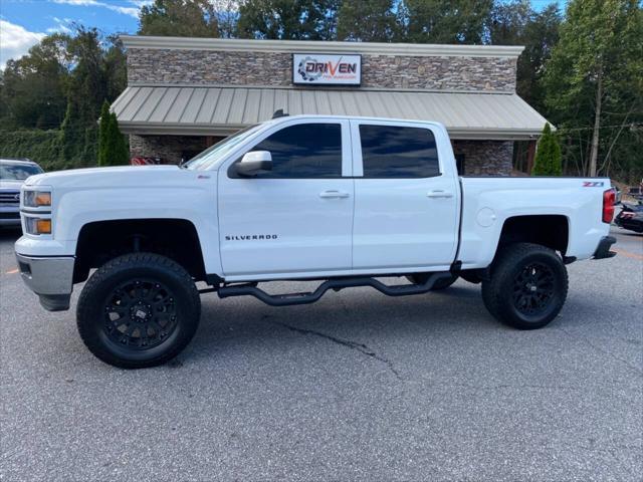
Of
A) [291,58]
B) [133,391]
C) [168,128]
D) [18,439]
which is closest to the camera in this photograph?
[18,439]

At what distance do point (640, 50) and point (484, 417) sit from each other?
124ft

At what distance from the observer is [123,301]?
3803mm

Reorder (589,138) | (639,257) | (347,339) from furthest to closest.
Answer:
(589,138) > (639,257) > (347,339)

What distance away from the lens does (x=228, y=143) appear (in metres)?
4.43

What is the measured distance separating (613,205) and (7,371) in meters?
5.97

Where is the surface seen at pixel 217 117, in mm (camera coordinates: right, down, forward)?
(-3504, -4147, 15664)

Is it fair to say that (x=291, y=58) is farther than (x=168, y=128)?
Yes

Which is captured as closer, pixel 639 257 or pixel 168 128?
pixel 639 257

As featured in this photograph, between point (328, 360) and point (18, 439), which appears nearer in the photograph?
point (18, 439)

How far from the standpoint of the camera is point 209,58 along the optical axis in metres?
17.9

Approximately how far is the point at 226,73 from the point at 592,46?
89.3ft

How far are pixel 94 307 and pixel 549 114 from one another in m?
41.5

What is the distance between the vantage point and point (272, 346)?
4328mm

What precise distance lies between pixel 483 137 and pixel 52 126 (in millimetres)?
48935

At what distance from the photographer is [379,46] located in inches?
717

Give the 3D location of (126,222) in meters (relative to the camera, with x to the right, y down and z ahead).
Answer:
(-1.63, -0.16, 3.88)

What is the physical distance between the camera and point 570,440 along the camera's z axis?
286 centimetres

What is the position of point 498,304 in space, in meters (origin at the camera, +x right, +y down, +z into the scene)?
(1.81, 0.65, 4.75)

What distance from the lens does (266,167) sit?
12.1ft

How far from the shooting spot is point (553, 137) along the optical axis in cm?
1617

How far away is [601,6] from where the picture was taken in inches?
1249

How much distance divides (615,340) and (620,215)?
10120mm
